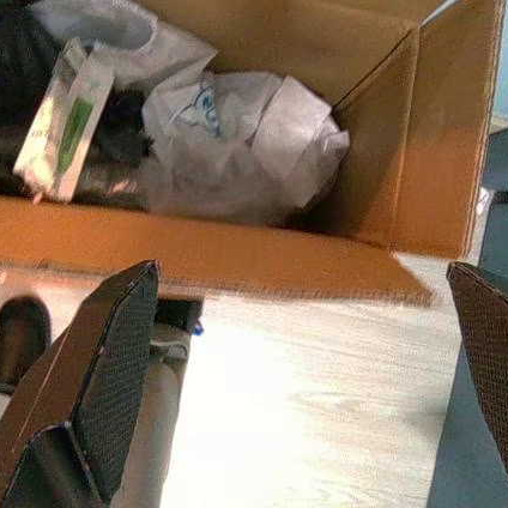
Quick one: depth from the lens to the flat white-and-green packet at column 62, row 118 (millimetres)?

Roughly 378 mm.

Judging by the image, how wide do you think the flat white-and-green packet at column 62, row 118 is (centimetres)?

Something like 5.0 cm.

